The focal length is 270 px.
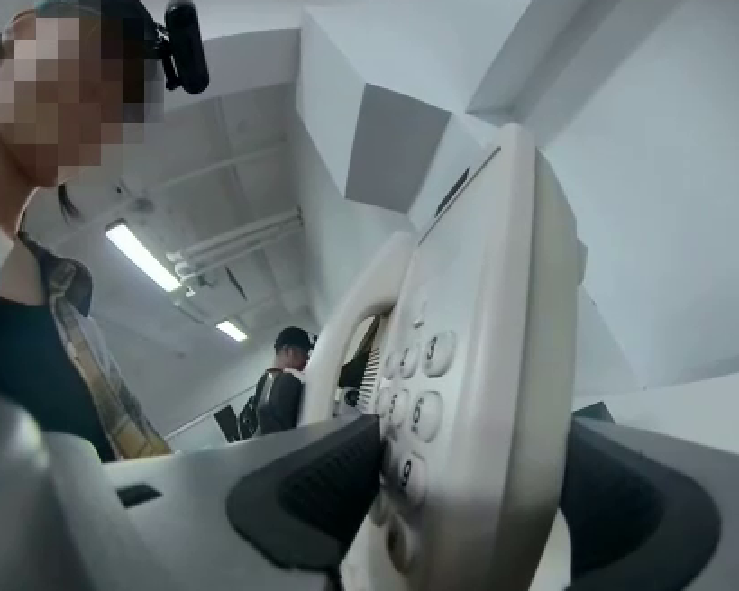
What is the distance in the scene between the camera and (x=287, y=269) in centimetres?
393.3

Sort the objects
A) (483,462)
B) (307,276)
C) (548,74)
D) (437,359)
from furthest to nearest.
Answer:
1. (307,276)
2. (548,74)
3. (437,359)
4. (483,462)

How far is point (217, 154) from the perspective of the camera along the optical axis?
1966 millimetres

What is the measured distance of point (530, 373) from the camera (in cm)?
6.4

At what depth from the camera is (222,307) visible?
152.58 inches

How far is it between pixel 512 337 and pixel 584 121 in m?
0.63

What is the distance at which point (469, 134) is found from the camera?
1.606 ft

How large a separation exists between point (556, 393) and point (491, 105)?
67.4 centimetres

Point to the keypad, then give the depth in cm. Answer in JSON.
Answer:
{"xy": [410, 471], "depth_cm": 7.8}

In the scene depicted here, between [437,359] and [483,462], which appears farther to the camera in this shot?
[437,359]

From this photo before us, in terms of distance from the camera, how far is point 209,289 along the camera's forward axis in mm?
3339

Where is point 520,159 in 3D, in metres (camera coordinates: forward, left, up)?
(0.083, -0.053, 0.051)

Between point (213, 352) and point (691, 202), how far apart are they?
575.5 cm

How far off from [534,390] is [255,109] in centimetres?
235.4

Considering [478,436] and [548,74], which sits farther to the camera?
[548,74]

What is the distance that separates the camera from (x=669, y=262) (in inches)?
13.07

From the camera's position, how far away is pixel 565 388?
6.5 centimetres

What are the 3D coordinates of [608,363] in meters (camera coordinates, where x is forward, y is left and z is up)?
(0.402, -0.465, -0.146)
